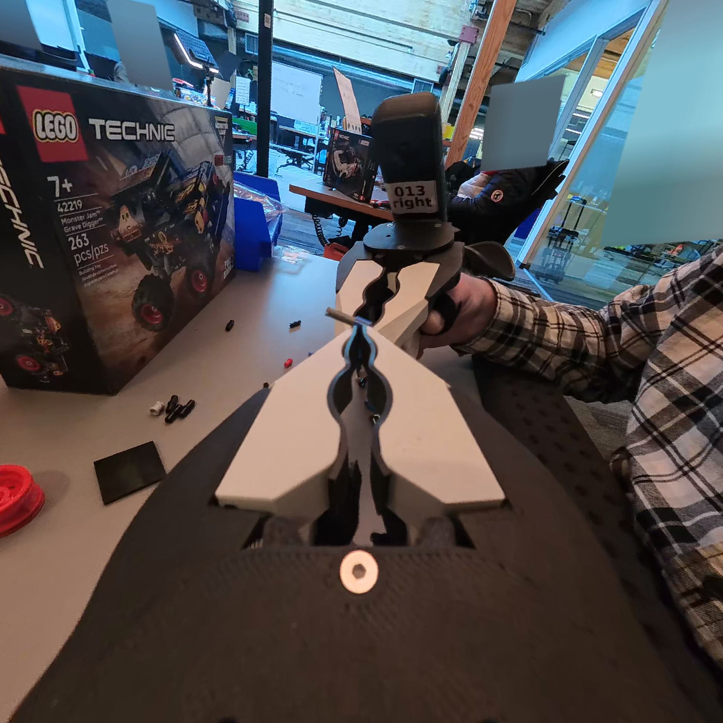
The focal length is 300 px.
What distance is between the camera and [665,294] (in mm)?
308

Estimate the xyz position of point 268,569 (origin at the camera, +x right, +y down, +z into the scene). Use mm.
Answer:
(-15, 34, 49)

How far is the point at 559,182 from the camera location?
1624mm

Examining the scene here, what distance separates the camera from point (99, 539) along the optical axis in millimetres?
162

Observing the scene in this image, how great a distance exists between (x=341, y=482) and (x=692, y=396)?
302mm

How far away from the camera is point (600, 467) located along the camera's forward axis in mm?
260

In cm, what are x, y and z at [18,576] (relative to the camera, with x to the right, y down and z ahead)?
(-16.3, 10.2, 14.4)

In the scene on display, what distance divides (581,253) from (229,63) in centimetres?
429.9

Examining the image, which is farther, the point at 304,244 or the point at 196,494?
the point at 304,244

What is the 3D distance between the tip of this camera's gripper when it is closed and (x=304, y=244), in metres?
2.902

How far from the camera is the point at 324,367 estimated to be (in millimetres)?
104

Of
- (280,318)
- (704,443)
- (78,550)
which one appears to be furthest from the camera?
(280,318)

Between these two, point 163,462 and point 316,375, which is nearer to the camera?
point 316,375

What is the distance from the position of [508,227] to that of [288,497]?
2.049 meters

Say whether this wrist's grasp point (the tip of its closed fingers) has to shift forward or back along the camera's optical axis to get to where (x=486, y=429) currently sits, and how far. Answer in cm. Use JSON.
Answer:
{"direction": "back", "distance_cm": 7.2}

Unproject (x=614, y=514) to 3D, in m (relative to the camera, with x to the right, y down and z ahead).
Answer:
(0.186, 0.112, 0.223)

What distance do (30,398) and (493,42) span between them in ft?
13.850

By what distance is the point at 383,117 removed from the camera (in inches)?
7.54

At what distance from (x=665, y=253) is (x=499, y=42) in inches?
118.15

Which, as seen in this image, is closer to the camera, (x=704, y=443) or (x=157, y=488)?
(x=157, y=488)

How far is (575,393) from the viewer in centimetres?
36.2

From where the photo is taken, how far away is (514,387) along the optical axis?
1.093 feet

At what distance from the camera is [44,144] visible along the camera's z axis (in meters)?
0.150

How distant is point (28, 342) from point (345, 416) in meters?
0.227

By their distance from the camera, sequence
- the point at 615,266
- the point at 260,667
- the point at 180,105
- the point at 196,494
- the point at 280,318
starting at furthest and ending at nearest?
the point at 615,266
the point at 280,318
the point at 180,105
the point at 196,494
the point at 260,667

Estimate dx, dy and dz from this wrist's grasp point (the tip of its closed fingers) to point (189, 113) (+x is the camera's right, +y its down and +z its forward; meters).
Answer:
(-0.147, -0.195, 0.107)

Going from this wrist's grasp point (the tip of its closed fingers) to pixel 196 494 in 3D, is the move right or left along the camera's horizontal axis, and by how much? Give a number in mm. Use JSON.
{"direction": "left", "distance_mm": 36}
